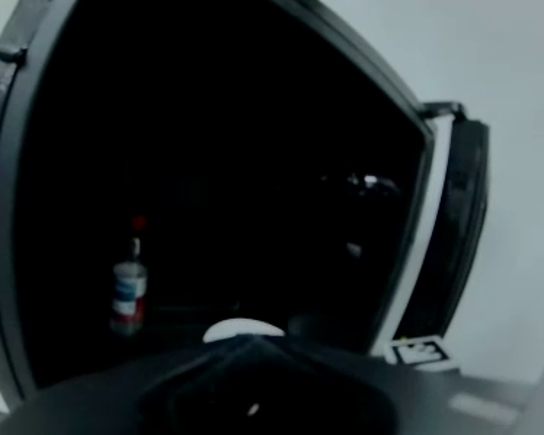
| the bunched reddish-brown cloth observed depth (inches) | Not in this picture. |
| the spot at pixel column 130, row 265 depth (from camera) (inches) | 12 |
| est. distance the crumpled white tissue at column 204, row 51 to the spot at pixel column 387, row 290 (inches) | Crumpled white tissue not visible. |
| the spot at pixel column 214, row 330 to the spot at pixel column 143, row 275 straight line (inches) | 6 |
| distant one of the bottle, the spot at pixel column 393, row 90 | bottle |
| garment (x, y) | Garment not visible. |
